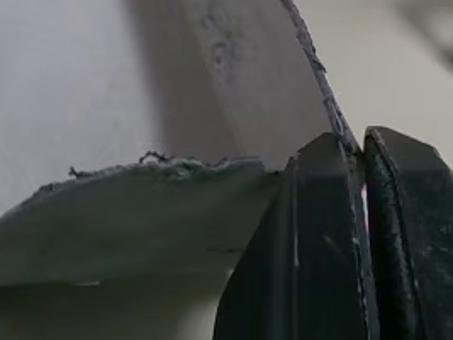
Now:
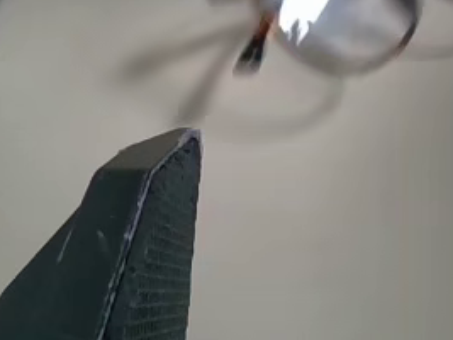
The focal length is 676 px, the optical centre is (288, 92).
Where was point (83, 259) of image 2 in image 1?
on the gripper
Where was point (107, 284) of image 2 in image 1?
on the gripper
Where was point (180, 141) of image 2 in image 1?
on the gripper
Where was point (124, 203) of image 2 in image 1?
on the gripper
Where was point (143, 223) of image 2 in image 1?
on the gripper
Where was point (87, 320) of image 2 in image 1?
on the gripper
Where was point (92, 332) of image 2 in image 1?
on the gripper
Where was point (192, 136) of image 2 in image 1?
on the gripper
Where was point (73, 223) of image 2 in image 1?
on the gripper
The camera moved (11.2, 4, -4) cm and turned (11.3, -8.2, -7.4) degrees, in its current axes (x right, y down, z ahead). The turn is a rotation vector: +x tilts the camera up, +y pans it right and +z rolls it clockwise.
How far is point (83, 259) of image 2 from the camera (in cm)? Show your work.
In image 1: it moves with the camera, so can't triangulate
Estimated depth: about 6.8 cm
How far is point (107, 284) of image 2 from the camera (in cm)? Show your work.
In image 1: it moves with the camera, so can't triangulate
Estimated depth: about 6.4 cm
